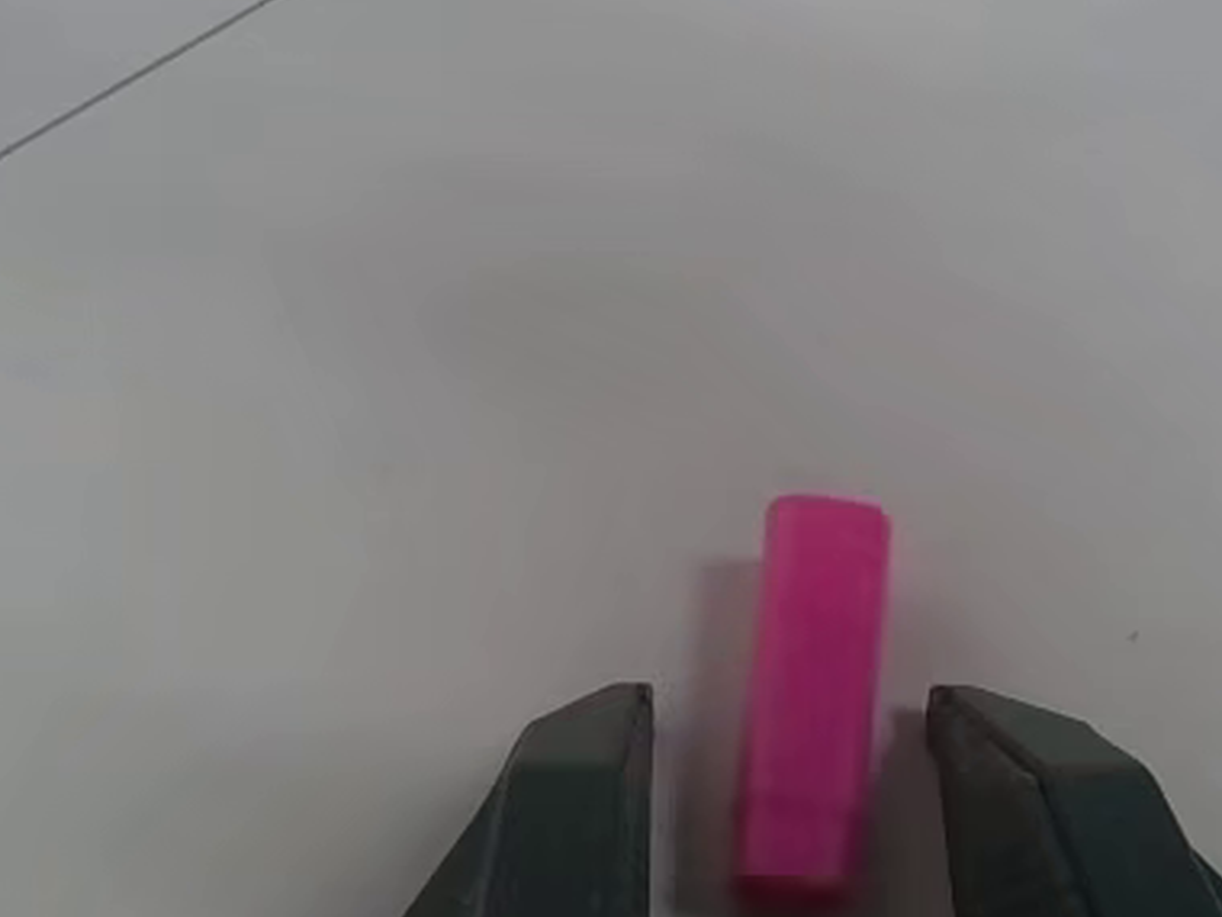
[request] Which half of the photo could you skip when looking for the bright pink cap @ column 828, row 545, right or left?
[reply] left
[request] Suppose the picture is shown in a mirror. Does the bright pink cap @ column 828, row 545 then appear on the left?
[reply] yes
